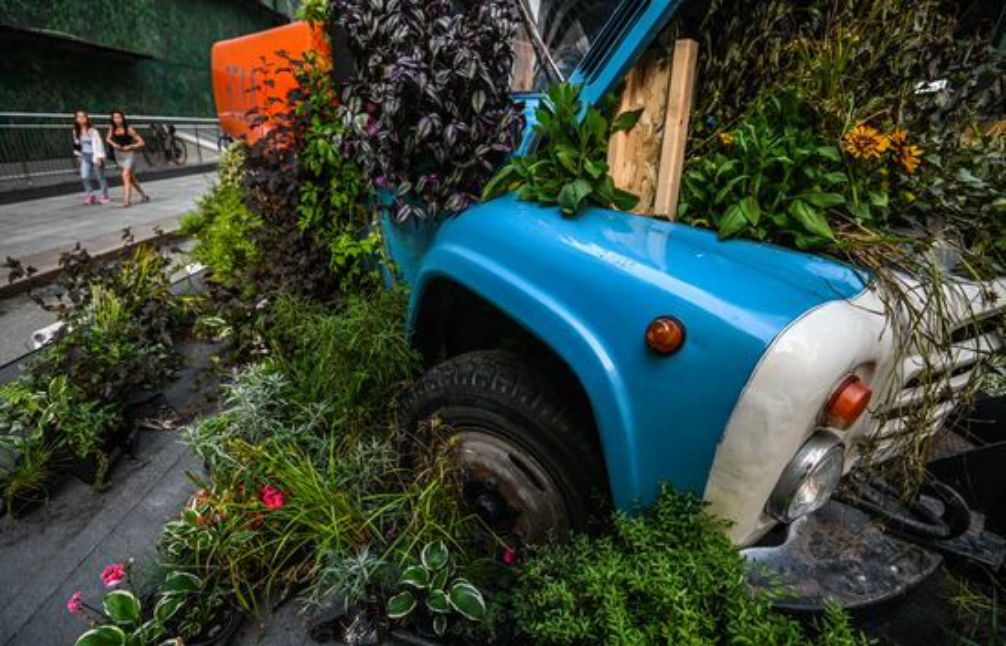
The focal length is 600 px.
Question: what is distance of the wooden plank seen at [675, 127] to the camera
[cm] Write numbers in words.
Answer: one hundred fifty-nine centimetres

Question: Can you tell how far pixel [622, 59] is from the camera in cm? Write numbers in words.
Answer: one hundred sixty-one centimetres

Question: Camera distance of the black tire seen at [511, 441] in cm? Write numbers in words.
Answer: one hundred sixty-five centimetres

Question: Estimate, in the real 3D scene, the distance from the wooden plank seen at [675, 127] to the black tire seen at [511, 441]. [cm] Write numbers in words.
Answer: ninety-six centimetres

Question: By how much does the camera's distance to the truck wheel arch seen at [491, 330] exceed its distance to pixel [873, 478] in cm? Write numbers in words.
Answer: fifty-nine centimetres

